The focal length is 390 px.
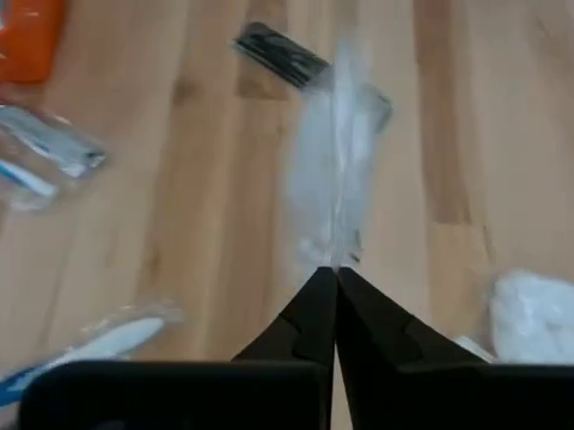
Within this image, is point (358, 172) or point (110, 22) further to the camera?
point (110, 22)

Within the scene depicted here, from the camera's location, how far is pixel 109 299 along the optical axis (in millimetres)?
227

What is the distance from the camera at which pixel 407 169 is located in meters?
0.260

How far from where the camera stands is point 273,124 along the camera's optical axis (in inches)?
10.57

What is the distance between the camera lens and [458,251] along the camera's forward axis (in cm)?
24.1

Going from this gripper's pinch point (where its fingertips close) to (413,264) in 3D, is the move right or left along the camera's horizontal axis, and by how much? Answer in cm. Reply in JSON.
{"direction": "right", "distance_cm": 6.4}

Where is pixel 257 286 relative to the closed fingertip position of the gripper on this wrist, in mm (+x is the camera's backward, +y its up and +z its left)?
(-123, -23, 31)

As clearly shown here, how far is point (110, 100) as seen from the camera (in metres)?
0.272

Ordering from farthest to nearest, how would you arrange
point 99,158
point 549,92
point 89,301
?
point 549,92, point 99,158, point 89,301

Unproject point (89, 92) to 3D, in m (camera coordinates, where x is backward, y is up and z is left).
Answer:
(-0.274, 0.086, 0.138)

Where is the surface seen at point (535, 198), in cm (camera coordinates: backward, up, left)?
(-25.4, 1.1, -16.6)

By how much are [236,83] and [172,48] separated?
56 mm

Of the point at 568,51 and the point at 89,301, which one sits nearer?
the point at 89,301

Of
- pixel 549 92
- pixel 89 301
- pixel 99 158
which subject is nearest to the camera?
pixel 89 301

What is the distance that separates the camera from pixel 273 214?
0.810 feet

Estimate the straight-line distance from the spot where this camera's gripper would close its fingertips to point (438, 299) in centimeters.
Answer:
14.8

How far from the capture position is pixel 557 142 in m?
0.269

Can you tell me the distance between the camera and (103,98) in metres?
0.272

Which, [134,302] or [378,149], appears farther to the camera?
[378,149]

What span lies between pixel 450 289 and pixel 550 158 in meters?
0.124

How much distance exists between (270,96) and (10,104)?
178mm

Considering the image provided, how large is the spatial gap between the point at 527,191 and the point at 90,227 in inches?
11.18

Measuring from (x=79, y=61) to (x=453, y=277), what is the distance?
0.296 m

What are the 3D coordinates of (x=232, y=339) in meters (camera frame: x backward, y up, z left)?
(-0.221, -0.071, 0.031)

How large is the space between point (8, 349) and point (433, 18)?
1.197ft

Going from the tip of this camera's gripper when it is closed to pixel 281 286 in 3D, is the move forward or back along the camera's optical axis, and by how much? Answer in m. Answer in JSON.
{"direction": "forward", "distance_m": 0.123}

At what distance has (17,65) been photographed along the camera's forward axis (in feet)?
0.828
